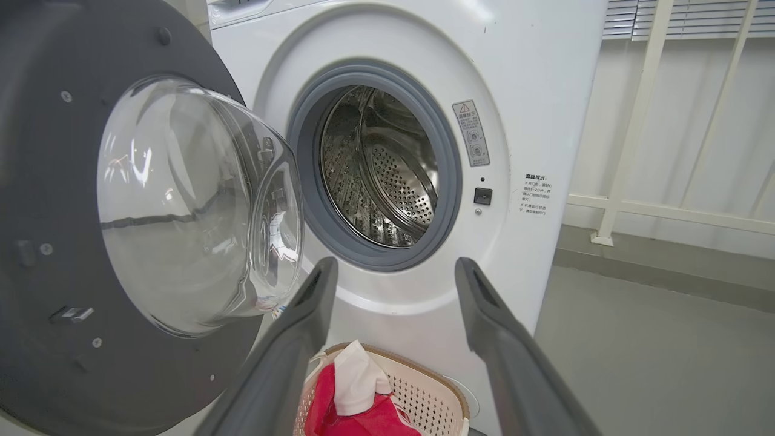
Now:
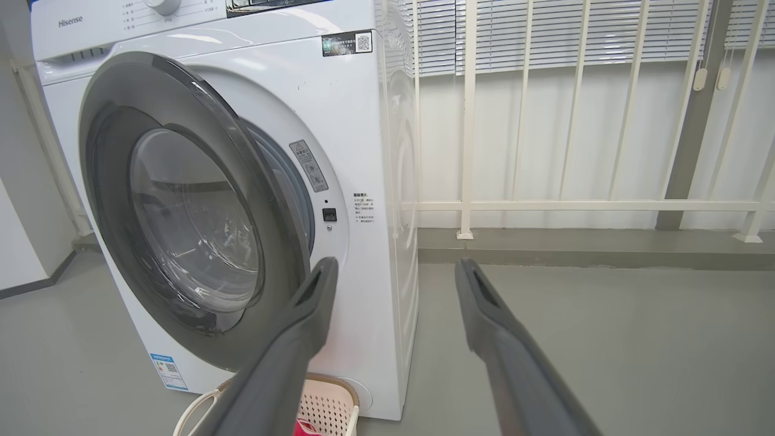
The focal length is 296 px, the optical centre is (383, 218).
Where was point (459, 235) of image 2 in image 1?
[594, 238]
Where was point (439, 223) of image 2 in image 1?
[571, 219]
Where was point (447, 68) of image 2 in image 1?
[621, 31]
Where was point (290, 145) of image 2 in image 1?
[454, 106]
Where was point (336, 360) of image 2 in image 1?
[453, 357]
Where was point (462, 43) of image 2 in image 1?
[650, 1]
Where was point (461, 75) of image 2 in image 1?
[641, 40]
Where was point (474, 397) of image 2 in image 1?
out of view
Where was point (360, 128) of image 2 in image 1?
[559, 88]
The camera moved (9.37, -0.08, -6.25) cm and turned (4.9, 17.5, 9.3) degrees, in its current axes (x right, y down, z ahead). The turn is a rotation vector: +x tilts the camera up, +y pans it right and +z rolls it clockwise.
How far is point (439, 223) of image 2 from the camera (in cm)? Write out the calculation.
In image 1: (571, 219)
Lens distortion: small
Corrected for the turn = (571, 219) rotated by (-4.9, -17.5, -9.3) degrees = (462, 223)
Parallax in x = 462 - 439 = 23 px
Pixels from centre = 462 - 383 = 79 px
Depth = (focal length * move right - pixels from centre * move ahead) / parallax = (296 * 9.37 - 79 * (-6.25)) / 23 = (2773.52 - (-493.75)) / 23 = 3267.27 / 23 = 142.1 cm
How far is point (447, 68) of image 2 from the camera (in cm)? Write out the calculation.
In image 1: (621, 31)
Lens distortion: too large to triangulate
Depth: about 119.1 cm
